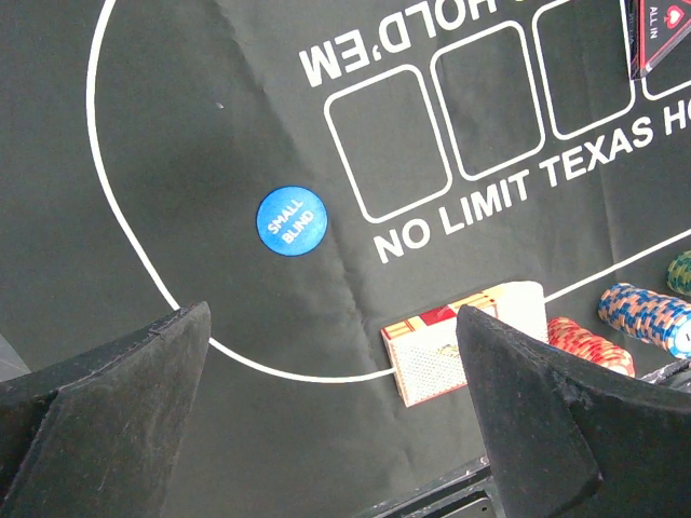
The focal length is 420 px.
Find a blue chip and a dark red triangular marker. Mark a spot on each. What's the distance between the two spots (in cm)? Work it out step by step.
Blue chip: at (292, 215), depth ≈ 29.5 cm
Dark red triangular marker: at (659, 22), depth ≈ 30.2 cm
Offset across the image ≈ 29.9 cm
Depth offset = 30.2 - 29.5 = 0.7 cm
Total distance = sqrt(offset across the image^2 + depth offset^2) = sqrt(29.9^2 + 0.7^2) = 29.9 cm
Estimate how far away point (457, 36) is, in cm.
28.3
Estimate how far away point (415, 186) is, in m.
0.309
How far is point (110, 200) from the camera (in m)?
0.273
